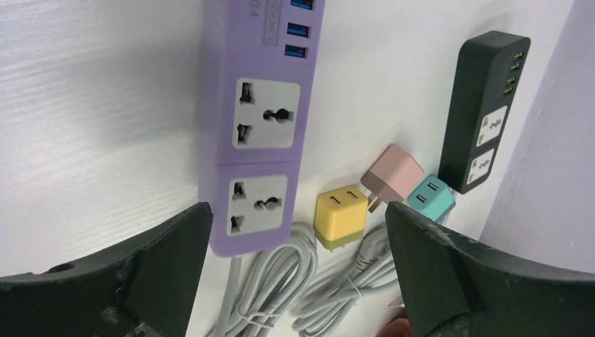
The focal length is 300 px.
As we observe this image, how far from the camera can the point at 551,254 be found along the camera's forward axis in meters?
0.44

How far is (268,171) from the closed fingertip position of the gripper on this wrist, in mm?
24

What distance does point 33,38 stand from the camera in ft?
0.40

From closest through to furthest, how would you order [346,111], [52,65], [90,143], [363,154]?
[52,65]
[90,143]
[346,111]
[363,154]

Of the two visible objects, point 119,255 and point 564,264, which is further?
point 564,264

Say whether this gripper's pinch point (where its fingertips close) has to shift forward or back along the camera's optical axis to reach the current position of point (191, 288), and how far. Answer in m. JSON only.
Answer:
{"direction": "back", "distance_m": 0.026}

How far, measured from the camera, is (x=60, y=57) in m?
0.13

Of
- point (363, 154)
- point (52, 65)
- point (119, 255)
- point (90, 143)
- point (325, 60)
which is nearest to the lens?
point (119, 255)

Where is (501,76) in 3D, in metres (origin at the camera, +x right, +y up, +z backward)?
(0.167, 0.079, -0.253)

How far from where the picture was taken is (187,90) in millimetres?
162

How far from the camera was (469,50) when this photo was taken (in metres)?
0.25

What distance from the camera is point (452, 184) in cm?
33.1

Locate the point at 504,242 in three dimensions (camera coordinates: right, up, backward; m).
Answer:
(0.336, -0.121, -0.498)

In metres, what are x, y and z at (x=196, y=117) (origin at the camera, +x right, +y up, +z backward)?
(-0.060, 0.029, -0.172)

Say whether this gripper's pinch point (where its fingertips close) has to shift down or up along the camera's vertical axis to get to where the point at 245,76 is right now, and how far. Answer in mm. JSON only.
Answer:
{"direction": "up", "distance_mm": 59}

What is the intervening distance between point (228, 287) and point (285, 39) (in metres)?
0.20

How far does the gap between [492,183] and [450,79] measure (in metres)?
0.24

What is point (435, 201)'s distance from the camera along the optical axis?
31.7 cm

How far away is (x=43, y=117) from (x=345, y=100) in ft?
0.57

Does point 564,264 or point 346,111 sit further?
point 564,264

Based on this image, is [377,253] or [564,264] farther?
[564,264]

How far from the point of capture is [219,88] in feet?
0.43

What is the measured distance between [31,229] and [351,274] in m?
0.27

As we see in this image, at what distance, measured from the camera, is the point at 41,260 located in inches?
6.68

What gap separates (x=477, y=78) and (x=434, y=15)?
6.9cm

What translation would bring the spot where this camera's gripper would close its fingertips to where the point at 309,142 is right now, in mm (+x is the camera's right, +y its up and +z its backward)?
(8, 39, -76)

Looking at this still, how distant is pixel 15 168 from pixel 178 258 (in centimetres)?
10.2
